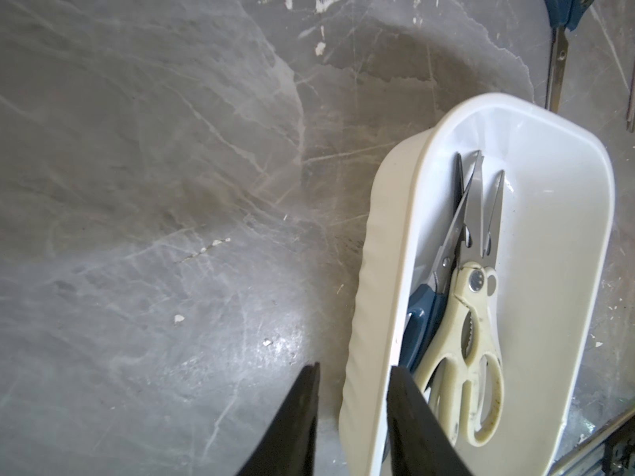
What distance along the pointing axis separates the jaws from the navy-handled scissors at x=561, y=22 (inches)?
Roughly 7.8 in.
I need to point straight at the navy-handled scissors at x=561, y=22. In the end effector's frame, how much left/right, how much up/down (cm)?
Right by 17.0 cm, up by 13.1 cm.
